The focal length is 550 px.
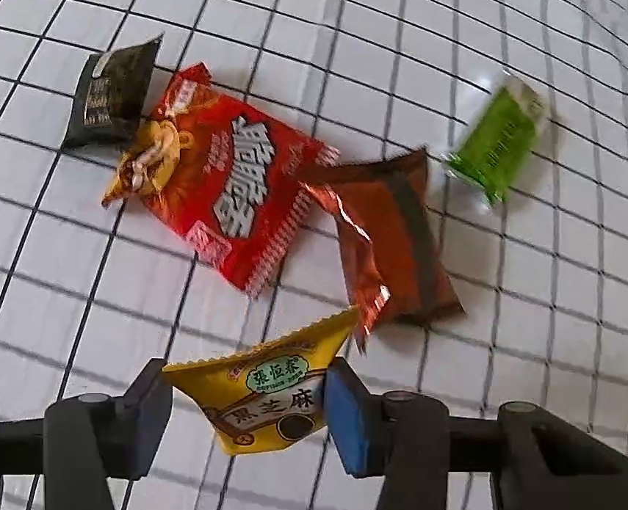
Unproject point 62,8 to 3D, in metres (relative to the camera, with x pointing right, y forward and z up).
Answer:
(-0.166, 0.318, 0.168)

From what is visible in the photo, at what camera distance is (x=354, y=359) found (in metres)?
0.304

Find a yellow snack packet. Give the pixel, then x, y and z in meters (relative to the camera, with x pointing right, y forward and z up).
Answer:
[273, 398], at (-0.010, 0.143, -0.038)

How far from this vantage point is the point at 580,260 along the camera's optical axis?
37.4 centimetres

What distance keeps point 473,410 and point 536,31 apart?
0.333 metres

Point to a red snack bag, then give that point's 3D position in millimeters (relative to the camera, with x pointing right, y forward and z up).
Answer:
[238, 186], at (-39, 285, 36)

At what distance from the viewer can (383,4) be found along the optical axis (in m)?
0.395

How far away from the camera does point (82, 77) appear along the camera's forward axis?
0.278m

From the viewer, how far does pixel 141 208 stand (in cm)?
29.4

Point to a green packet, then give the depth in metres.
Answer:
(498, 138), 0.357 metres

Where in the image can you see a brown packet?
(391,235)

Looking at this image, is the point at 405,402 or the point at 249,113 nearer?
the point at 405,402

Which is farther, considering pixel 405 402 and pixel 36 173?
pixel 36 173

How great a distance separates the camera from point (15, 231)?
0.270 metres

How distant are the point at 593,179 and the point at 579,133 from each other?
1.61 inches

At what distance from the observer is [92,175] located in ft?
0.957

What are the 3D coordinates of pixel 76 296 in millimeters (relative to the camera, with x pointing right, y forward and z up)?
(-124, 271, -22)

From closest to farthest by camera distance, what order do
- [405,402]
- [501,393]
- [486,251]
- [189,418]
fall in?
[405,402], [189,418], [501,393], [486,251]

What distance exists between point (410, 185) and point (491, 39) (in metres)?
0.206

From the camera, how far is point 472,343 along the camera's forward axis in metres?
0.328

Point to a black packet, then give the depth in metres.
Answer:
[109,96], 0.269 metres

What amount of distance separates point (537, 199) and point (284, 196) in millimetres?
195
